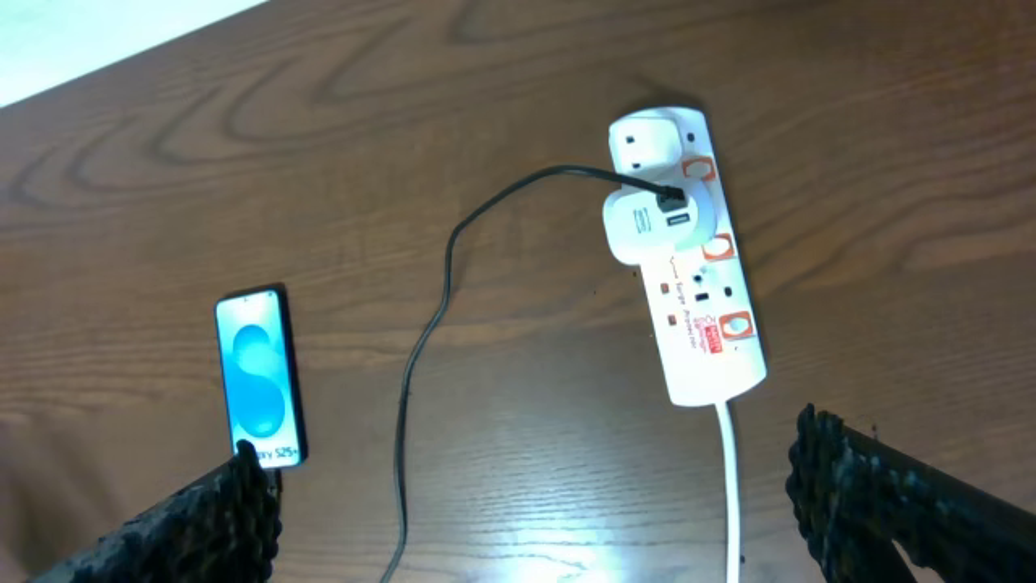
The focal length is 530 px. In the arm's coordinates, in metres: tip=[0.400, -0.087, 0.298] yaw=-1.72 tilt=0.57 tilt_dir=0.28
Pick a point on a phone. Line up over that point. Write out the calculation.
Phone: pixel (253, 324)
Spot straight below the gripper: (621, 369)
Offset right in the image ≈ -0.326 m
Offset up in the image ≈ 0.032 m
Image right, in the arm's axes = (cos(yaw), sin(yaw)) = (cos(-1.72), sin(-1.72)) = (-0.149, -0.989)
Image up, in the arm's axes = (-sin(yaw), cos(yaw)) = (0.989, -0.149)
Move = offset right * image right + offset up * image up = -0.326 * (-0.149, -0.989) + 0.032 * (0.989, -0.149) = (0.080, 0.318) m
Goal = tip + move = (0.400, -0.087) + (0.080, 0.318) = (0.480, 0.231) m
Length of the move = sqrt(0.080^2 + 0.318^2) = 0.328 m
Lined up already (within 0.02 m)? 0.328 >= 0.02, so no
